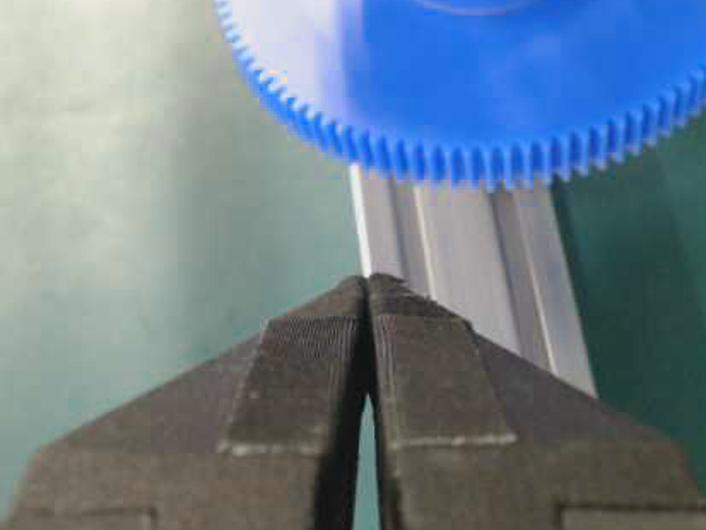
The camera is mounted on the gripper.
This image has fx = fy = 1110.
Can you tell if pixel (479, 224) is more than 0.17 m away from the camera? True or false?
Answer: True.
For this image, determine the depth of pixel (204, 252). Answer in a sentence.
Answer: It's roughly 0.362 m from the lens.
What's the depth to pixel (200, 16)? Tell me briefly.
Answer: About 0.413 m.
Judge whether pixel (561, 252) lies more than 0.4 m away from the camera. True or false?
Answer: False.
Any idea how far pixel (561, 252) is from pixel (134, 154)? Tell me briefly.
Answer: 0.151 m or so.
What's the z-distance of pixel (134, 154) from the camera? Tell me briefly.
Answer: Roughly 0.384 m from the viewpoint.
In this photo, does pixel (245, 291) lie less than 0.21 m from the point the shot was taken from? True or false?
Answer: False.
